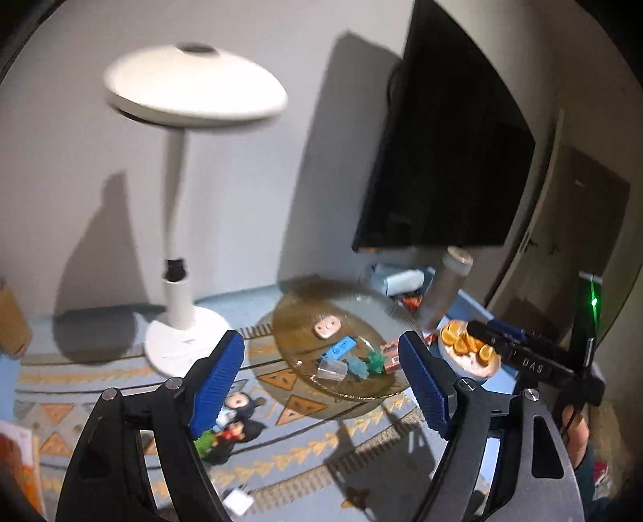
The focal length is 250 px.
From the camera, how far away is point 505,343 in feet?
0.55

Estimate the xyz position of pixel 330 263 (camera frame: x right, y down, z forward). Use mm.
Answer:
(28, -10, 582)

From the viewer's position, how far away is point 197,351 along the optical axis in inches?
13.51

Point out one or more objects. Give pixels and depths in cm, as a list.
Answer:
- blue stick [340,348]: 42.9 cm

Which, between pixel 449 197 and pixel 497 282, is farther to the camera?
pixel 497 282

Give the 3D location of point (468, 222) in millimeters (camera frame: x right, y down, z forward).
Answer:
(431, -130, 610)

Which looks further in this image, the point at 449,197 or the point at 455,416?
the point at 449,197

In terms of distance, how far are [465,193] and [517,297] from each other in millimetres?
1612

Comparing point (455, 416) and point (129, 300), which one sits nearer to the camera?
point (455, 416)

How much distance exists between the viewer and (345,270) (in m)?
0.62

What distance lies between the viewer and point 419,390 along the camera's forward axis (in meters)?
0.09

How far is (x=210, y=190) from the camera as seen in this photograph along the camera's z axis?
35.6 centimetres

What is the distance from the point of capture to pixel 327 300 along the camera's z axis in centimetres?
49.9

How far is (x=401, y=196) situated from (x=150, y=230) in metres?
0.44

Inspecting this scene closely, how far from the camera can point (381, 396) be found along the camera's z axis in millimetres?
311

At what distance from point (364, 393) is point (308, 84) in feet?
1.69

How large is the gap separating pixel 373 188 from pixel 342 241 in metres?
0.19

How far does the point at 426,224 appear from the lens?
1.661 feet
